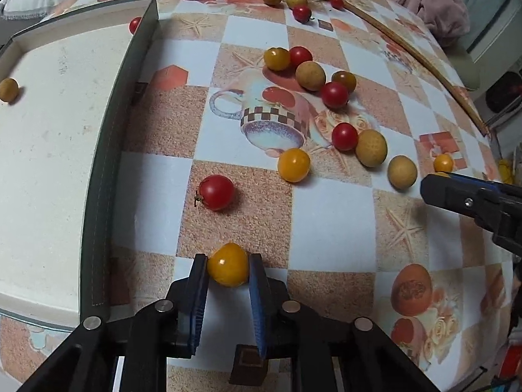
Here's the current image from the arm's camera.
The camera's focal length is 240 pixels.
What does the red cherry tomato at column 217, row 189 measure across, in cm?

~2.0 centimeters

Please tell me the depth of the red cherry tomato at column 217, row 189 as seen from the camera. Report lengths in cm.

~12.7 centimeters

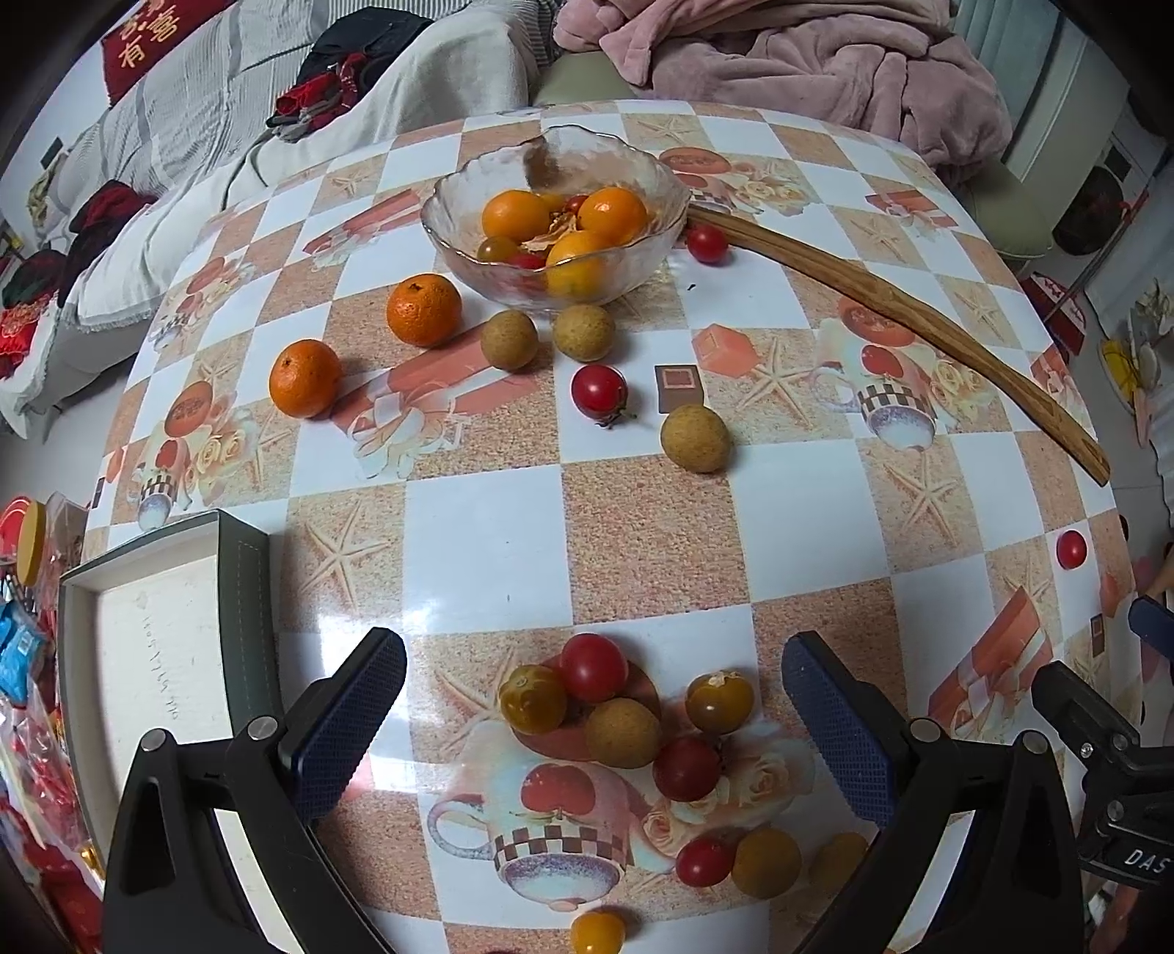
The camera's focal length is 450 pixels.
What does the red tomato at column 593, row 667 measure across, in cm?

~2.1 centimeters

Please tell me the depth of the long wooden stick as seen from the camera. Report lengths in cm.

~20.3 centimeters

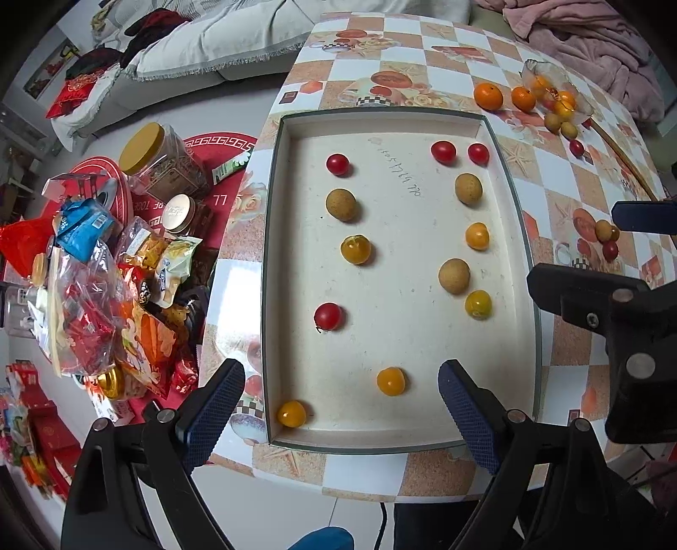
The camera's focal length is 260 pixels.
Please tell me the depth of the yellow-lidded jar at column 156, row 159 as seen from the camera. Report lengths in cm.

~31.9 centimeters

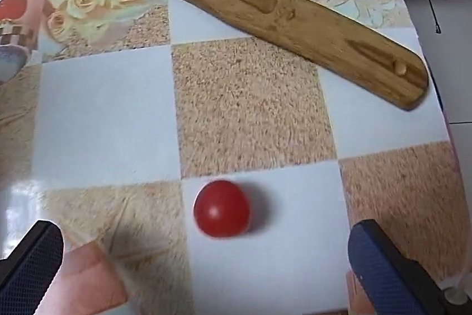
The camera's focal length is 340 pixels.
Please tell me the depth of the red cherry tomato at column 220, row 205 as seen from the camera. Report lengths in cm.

~11.8 centimeters

